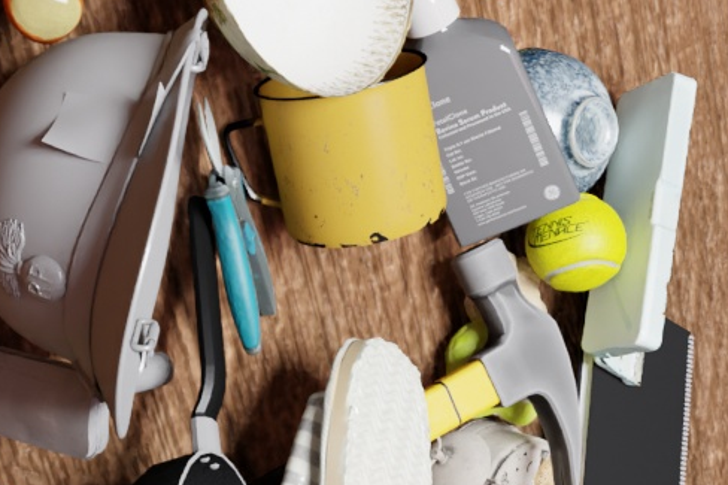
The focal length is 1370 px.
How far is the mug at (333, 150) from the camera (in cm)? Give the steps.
Opposite edges: (228, 162), (434, 123)
Real size: about 12.3 cm
Size in the image = sqrt((434 - 228)^2 + (162 - 123)^2) = 210 px
Distance from the camera = focal length * real size / size in the image = 1370 * 12.3 / 210 = 80.2 cm
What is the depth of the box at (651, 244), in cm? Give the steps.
Opposite edges: (673, 73), (625, 384)
Real size: about 22.1 cm
Size in the image = sqrt((673 - 625)^2 + (384 - 73)^2) = 315 px
Distance from the camera = focal length * real size / size in the image = 1370 * 22.1 / 315 = 96.1 cm
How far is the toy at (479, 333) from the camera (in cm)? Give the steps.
Opposite edges: (520, 260), (509, 423)
Real size: about 11.2 cm
Size in the image = sqrt((520 - 509)^2 + (423 - 260)^2) = 163 px
Distance from the camera = focal length * real size / size in the image = 1370 * 11.2 / 163 = 94.1 cm
